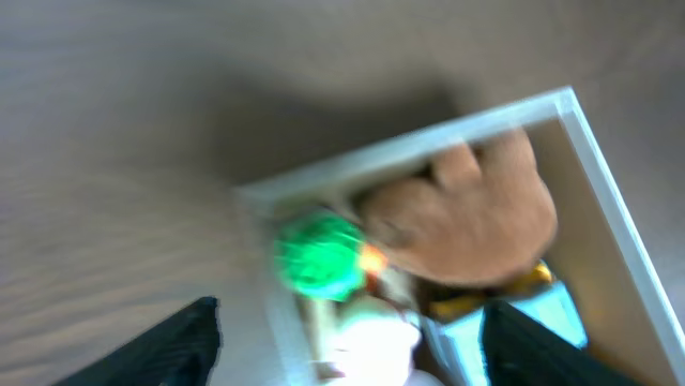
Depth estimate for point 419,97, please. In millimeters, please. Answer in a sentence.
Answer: Its depth is about 298 millimeters.
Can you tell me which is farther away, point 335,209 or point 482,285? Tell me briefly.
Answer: Point 335,209, I'd say.
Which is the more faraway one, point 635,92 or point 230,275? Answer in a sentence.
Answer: Point 635,92 is the farther one.
